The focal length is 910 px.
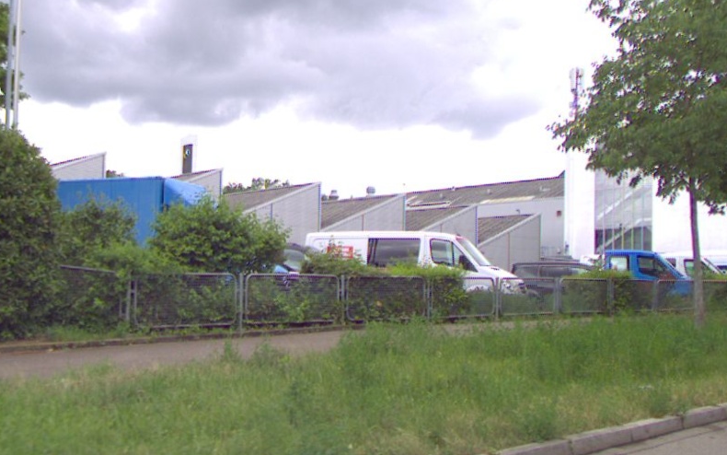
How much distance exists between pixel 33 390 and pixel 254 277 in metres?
8.92

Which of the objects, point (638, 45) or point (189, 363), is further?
point (638, 45)

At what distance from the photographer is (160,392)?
25.5 feet

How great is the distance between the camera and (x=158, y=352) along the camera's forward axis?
11.2 m

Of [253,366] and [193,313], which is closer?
[253,366]

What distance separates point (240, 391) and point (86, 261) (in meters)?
6.58

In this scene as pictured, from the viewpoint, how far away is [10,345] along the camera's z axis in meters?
10.9

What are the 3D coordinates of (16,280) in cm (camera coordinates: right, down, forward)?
(-441, 65, 1105)

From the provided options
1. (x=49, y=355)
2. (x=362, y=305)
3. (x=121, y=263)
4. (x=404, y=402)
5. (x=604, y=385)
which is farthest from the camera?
(x=362, y=305)

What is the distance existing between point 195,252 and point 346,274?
3.16 meters

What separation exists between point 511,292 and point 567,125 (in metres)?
6.30

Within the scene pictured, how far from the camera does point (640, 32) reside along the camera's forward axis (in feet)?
49.4

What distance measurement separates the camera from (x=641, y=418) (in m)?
8.48

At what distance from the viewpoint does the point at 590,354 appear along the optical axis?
10.5m

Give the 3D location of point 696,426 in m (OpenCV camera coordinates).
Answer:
(2.90, 1.73, 8.95)

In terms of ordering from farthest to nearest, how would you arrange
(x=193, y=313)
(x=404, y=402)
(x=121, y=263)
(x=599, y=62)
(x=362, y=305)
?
(x=362, y=305), (x=599, y=62), (x=193, y=313), (x=121, y=263), (x=404, y=402)

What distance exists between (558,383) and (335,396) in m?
2.17

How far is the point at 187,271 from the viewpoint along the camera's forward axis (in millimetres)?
13902

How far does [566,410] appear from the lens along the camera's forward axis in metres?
8.14

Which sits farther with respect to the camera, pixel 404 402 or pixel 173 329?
pixel 173 329

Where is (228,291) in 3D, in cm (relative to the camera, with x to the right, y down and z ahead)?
(-212, 97, 1425)

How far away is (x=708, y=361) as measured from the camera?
39.4 feet

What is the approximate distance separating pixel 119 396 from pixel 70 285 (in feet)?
24.2
